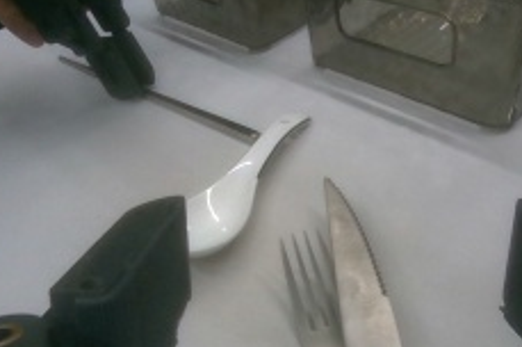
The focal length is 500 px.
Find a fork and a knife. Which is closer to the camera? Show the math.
Fork: pixel (311, 288), depth ≈ 21.9 cm
Knife: pixel (372, 339), depth ≈ 18.0 cm
Compare the depths: 18.0 < 21.9
Closer to the camera: knife
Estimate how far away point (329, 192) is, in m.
0.239
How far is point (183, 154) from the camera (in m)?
0.303
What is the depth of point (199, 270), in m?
0.235
